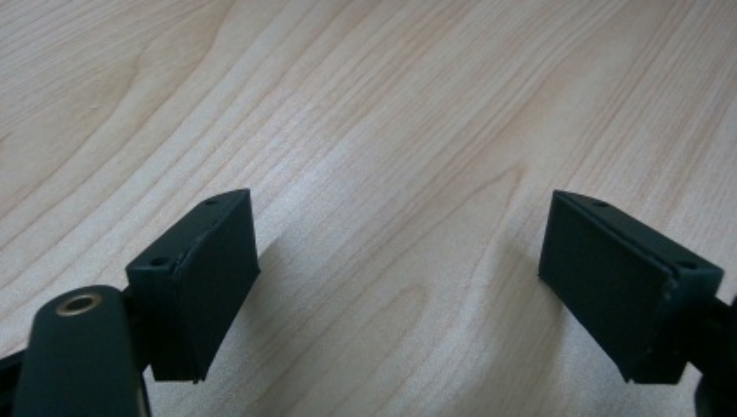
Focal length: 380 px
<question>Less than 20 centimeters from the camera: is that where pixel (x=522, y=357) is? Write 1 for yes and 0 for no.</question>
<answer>1</answer>
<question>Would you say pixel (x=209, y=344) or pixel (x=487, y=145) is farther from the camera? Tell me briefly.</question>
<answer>Pixel (x=487, y=145) sits farther back.</answer>
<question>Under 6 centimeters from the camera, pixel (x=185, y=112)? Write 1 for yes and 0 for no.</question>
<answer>0</answer>
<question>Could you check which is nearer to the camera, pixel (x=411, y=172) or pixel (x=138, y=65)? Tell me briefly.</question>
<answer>Pixel (x=411, y=172) is the nearer one.</answer>
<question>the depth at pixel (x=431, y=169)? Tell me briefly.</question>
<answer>Estimated at 11.6 centimeters.</answer>
